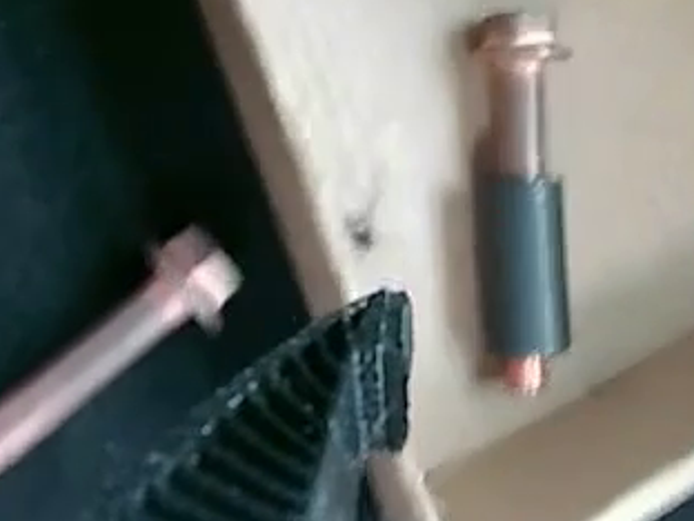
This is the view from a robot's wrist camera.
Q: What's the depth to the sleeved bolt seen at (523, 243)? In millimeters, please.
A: Approximately 221 millimeters
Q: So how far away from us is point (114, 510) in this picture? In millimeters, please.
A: Approximately 95 millimeters
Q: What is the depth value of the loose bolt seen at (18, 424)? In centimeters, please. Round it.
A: Approximately 19 centimeters
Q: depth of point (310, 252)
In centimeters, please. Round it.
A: Approximately 19 centimeters
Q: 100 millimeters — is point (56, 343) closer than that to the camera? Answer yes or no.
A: No
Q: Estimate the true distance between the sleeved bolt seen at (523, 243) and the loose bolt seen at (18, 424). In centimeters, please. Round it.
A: Approximately 11 centimeters
